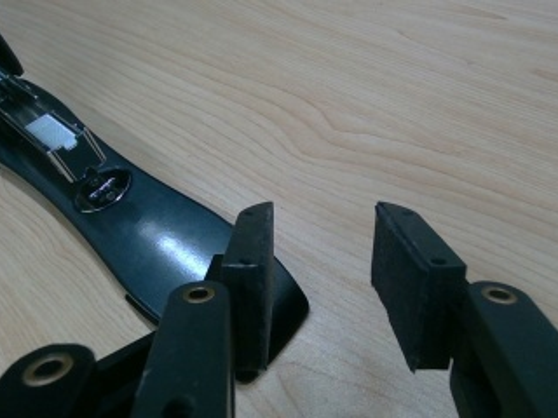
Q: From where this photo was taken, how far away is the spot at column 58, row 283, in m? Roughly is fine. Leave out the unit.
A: 0.17
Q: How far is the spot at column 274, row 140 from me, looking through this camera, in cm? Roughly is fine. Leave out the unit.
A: 21
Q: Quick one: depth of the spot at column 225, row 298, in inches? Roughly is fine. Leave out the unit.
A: 3
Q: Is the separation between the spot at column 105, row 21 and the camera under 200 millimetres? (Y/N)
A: N.
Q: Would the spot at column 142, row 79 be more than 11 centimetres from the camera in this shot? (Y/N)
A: Y.
